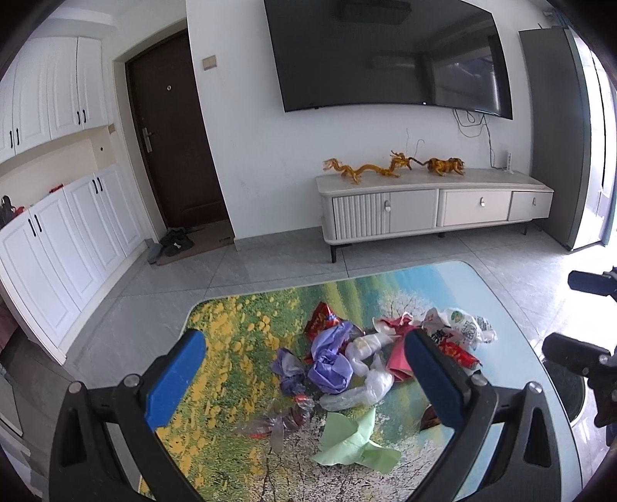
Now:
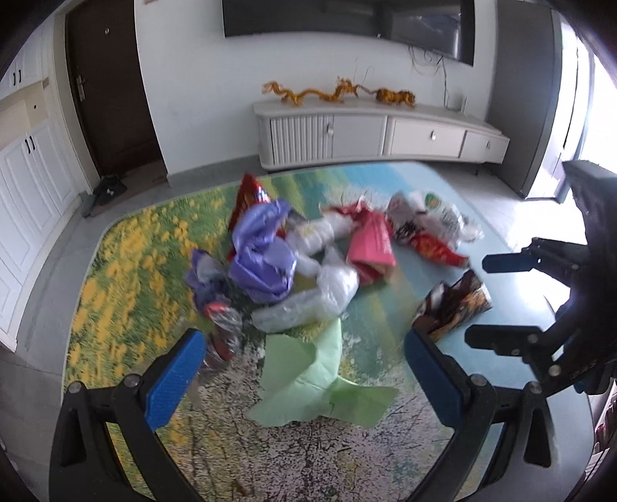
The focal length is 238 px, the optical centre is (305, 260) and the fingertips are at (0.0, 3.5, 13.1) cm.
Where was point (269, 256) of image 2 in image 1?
[335, 366]
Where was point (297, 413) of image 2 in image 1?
[340, 460]
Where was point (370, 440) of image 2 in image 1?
[384, 481]
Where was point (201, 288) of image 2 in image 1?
[286, 379]
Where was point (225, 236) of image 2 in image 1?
[301, 335]
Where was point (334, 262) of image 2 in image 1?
[378, 368]
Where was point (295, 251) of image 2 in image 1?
[352, 360]
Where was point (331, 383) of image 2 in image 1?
[364, 444]
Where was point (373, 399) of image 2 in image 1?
[390, 456]
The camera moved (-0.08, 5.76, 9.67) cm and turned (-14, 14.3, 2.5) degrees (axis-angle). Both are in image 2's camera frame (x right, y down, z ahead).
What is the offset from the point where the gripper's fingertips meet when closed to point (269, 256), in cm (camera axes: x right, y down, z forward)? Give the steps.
In image 1: (335, 366)
Lens distortion: too large to triangulate
Depth by eye ≈ 16.6 cm
Right of the camera = (x - centre x) × depth / focal length = (269 - 305) × 16.6 / 238 = -2.5 cm
Down from the camera = (y - centre y) × depth / focal length = (256 - 260) × 16.6 / 238 = -0.3 cm
From the fingertips = (right, down, depth) - fingertips = (-2.5, -0.3, 16.6) - (0.0, 3.5, 13.1) = (-2.5, -3.8, 3.5) cm
Between the fingers? no
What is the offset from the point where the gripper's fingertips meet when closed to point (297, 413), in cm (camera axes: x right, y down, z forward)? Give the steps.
In image 1: (340, 460)
Lens distortion: too large to triangulate
Depth by eye ≈ 11.4 cm
Right of the camera ≈ -0.5 cm
Down from the camera ≈ 8.7 cm
From the fingertips = (right, down, depth) - fingertips = (-0.5, 8.7, 11.4) - (0.0, 3.5, 13.1) = (-0.5, 5.2, -1.7) cm
Between the fingers? no
